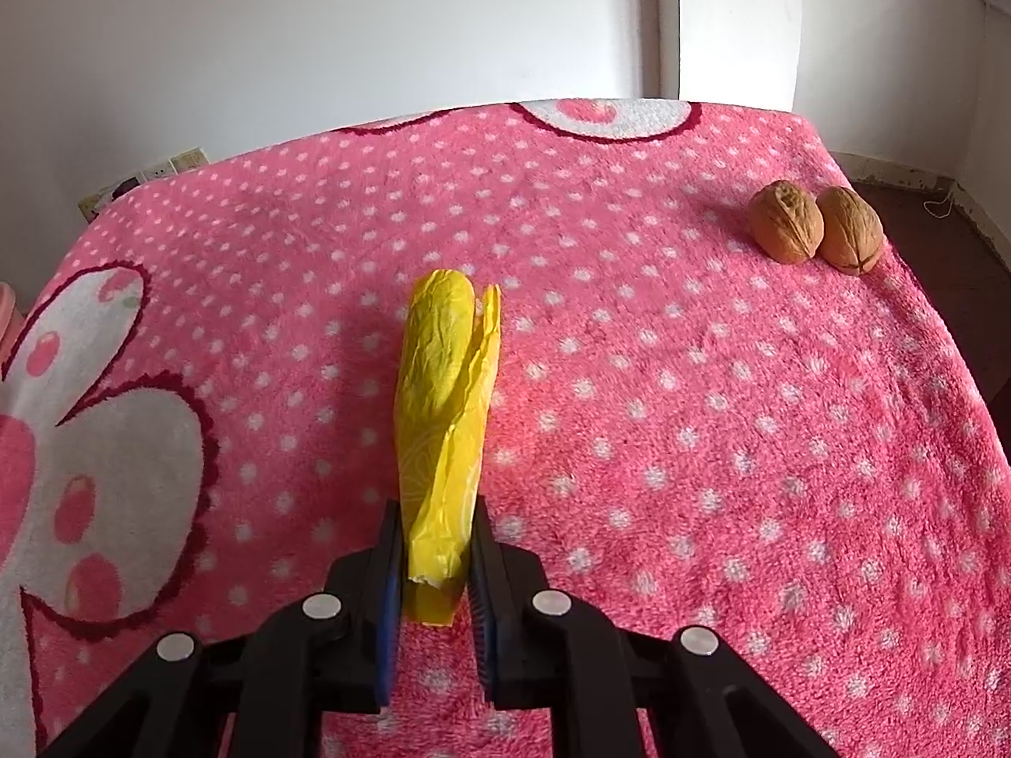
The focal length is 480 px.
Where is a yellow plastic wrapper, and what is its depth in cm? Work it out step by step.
Pixel: (450, 354)
Opposite edges: (395, 441), (481, 453)
Size in the image = √((481 - 395)² + (453 - 441)²) = 87 px
Real size ≈ 2.2 cm
Distance = focal length × real size / size in the image = 480 × 2.2 / 87 = 12.1 cm
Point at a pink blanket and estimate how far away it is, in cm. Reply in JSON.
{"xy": [744, 445], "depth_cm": 12.0}
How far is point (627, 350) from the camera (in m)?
0.148
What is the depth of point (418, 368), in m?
0.121
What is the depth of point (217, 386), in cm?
17.6
